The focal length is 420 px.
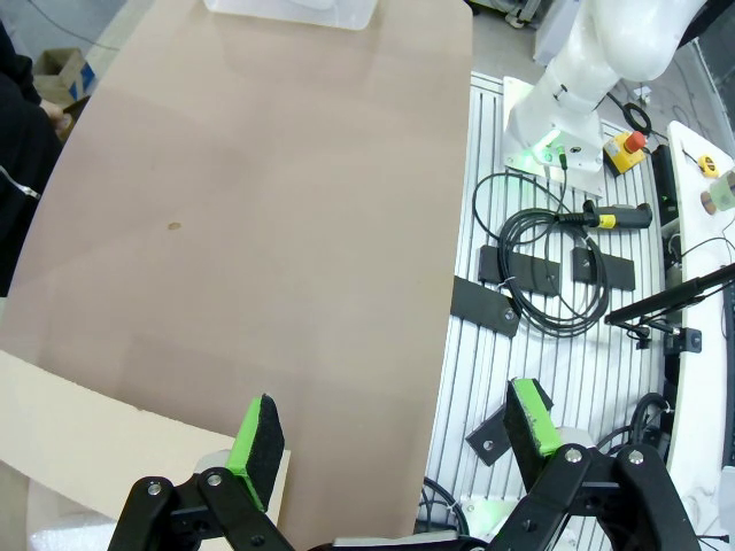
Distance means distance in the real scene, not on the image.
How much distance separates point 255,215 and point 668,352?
0.781 m

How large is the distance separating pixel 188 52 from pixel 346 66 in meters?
0.261

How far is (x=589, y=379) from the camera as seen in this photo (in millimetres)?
653

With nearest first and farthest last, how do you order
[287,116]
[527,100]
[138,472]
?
[138,472]
[287,116]
[527,100]

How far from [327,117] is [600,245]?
55.5cm

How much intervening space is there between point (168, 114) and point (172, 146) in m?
0.062

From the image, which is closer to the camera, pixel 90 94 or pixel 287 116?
pixel 287 116

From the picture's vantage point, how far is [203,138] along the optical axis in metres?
0.522

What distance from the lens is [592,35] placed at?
49.4 centimetres

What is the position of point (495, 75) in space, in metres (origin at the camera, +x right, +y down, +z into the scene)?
(0.629, -1.004, 1.809)

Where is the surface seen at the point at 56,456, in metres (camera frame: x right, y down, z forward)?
(-0.301, 0.172, 0.296)

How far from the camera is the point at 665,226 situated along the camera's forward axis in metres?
0.774

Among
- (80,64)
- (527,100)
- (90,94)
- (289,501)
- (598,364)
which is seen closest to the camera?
(289,501)

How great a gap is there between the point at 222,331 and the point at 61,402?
0.669 ft

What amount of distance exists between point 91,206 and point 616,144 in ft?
3.174

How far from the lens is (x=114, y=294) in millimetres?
452

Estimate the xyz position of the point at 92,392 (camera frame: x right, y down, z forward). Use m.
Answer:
(-0.254, 0.104, 0.316)

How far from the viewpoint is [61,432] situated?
0.992 feet

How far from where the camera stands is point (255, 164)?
521 mm

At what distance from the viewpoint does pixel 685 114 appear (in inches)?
78.45

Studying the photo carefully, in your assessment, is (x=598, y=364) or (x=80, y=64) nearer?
(x=598, y=364)

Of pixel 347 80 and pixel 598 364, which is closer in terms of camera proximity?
pixel 347 80

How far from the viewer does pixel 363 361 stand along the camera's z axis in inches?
18.60
